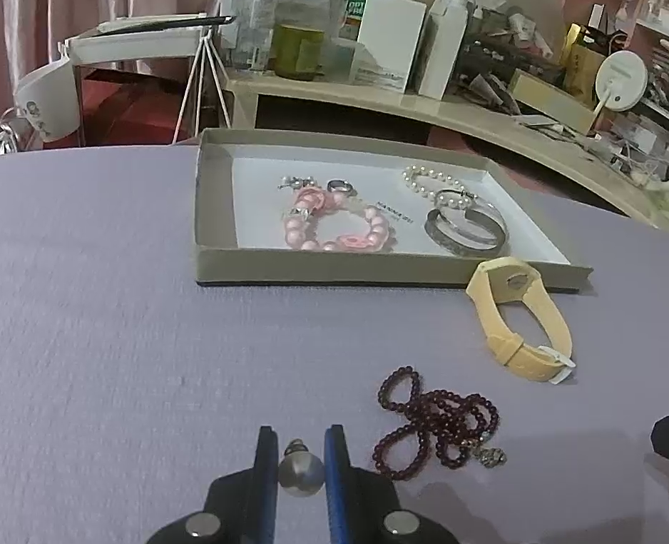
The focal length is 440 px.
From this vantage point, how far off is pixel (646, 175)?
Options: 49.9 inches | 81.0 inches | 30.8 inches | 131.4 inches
30.8 inches
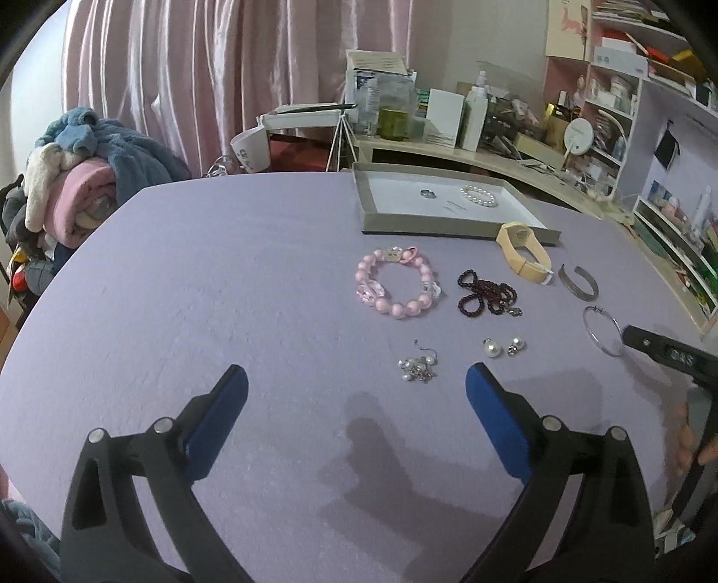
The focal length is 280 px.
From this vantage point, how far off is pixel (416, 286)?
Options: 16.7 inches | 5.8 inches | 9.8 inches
9.8 inches
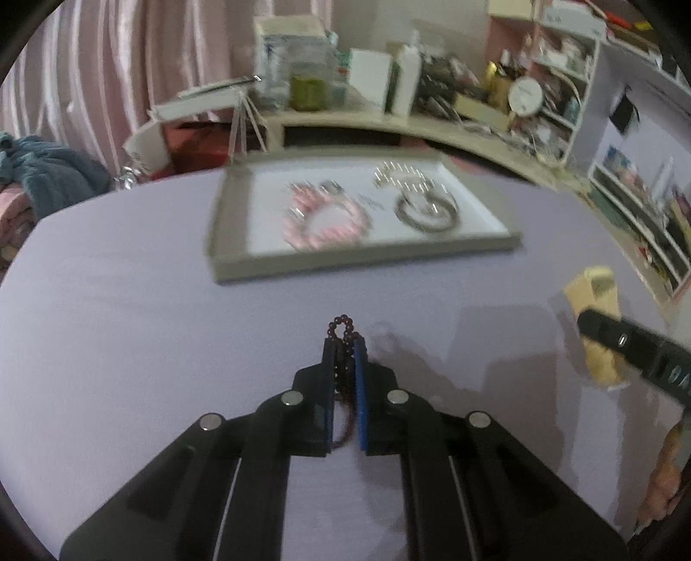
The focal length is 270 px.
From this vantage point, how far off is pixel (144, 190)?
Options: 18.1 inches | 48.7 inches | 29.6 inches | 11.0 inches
11.0 inches
